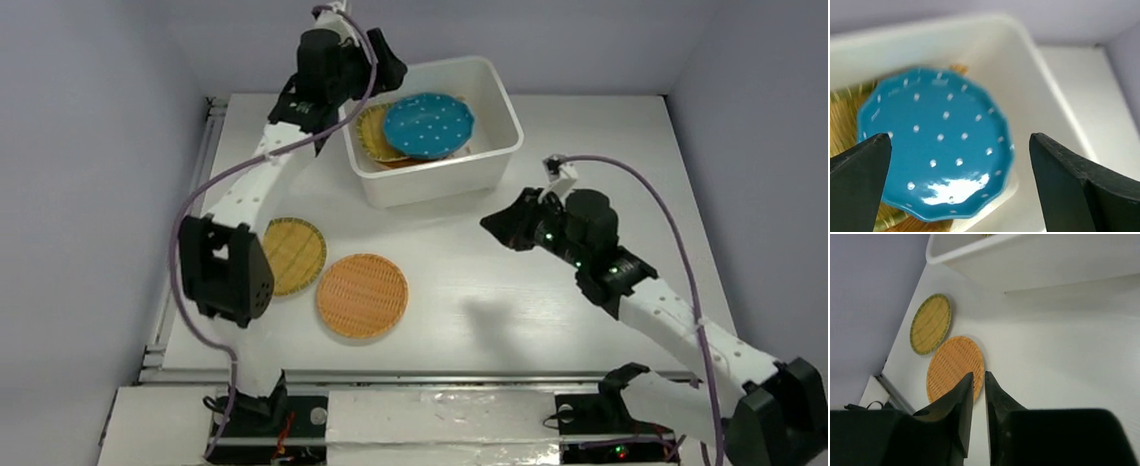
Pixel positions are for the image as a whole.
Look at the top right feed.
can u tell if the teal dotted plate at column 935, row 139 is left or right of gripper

left

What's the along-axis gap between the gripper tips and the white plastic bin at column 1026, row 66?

21.4cm

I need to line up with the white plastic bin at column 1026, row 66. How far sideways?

8.6cm right

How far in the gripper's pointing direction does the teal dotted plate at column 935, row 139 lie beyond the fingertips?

10.6cm

